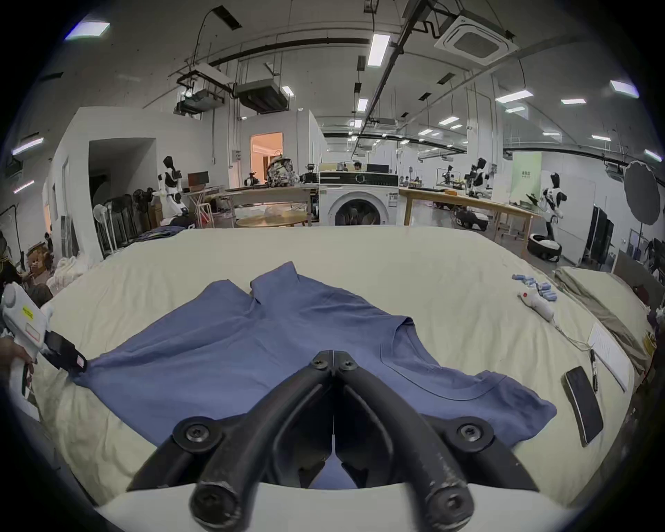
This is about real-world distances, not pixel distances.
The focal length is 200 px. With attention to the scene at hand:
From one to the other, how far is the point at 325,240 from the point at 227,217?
4.471 metres

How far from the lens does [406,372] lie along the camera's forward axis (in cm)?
24.2

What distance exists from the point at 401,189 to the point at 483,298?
47.72 inches

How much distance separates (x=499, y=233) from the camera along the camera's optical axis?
10.833 ft

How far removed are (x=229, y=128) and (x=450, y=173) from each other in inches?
283.82

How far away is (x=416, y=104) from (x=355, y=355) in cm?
990.2

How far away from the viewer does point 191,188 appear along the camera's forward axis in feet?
13.372

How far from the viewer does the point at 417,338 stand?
0.963ft

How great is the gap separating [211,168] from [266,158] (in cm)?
195.7

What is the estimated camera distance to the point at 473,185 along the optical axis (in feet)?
10.578

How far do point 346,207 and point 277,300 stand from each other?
46.84 inches

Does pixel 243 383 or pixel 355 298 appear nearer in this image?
pixel 243 383

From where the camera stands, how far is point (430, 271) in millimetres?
512

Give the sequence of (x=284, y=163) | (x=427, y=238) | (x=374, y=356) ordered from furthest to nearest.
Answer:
(x=284, y=163) → (x=427, y=238) → (x=374, y=356)

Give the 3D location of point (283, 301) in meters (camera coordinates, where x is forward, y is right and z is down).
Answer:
(0.381, -0.097, 0.070)

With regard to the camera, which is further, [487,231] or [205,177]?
[205,177]

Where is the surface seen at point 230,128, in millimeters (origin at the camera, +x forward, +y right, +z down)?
(4577, -3144, -4238)

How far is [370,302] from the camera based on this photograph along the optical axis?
393 mm

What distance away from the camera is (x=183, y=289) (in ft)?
1.368

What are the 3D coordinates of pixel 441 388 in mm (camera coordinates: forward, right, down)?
(208, 148, 167)

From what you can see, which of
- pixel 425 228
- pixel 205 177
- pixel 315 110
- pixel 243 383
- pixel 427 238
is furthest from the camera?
pixel 315 110

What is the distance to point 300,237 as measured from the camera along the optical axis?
0.793m

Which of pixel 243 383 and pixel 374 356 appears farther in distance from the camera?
pixel 374 356
